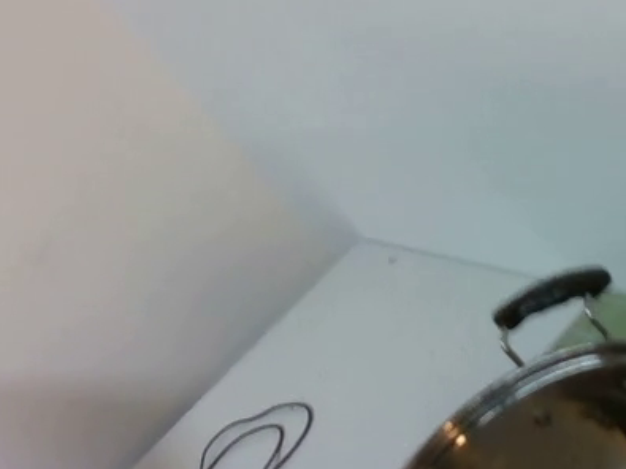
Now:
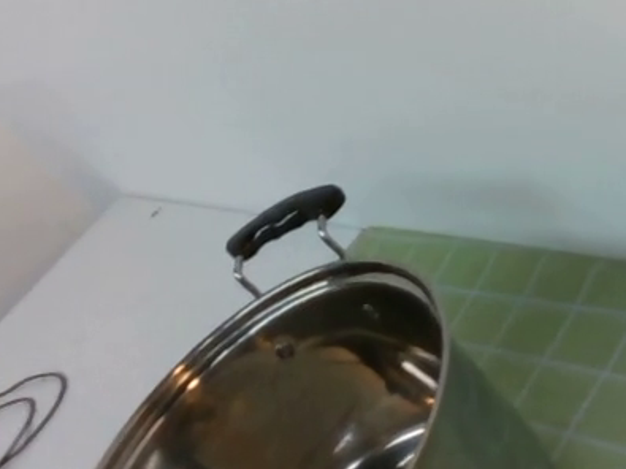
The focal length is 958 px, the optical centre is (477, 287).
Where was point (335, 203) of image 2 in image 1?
[601, 284]
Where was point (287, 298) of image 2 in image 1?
[549, 369]
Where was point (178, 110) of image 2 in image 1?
[433, 172]
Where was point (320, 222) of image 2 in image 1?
[587, 300]
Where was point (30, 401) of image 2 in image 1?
[280, 428]
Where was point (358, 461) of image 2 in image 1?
out of view
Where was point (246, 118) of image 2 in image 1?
[499, 183]
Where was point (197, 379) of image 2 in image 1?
[464, 436]
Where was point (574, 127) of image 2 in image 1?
out of view
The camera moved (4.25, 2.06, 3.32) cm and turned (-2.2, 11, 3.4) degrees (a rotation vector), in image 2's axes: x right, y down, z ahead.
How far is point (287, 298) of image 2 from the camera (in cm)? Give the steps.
Match in image 1: (549, 369)
Lens distortion: small
Without the rotation = (549, 369) rotated by (2.2, -11, -3.4) degrees = (368, 333)
Disparity in x = 368 - 287 = 81 px
Pixels from centre = 368 - 477 = -109 px
Depth = (focal length × move right - pixels from centre × move ahead) / disparity = (958 × 4.25 - (-109) × 3.32) / 81 = (4071.5 - (-361.88)) / 81 = 4433.38 / 81 = 54.7 cm
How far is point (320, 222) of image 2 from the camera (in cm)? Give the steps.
Match in image 1: (587, 300)
Lens distortion: small
Without the rotation = (587, 300) rotated by (2.2, -11, -3.4) degrees = (402, 262)
Disparity in x = 402 - 320 = 82 px
Pixels from centre = 402 - 477 = -75 px
Depth = (focal length × move right - pixels from centre × move ahead) / disparity = (958 × 4.25 - (-75) × 3.32) / 82 = (4071.5 - (-249)) / 82 = 4320.5 / 82 = 52.7 cm
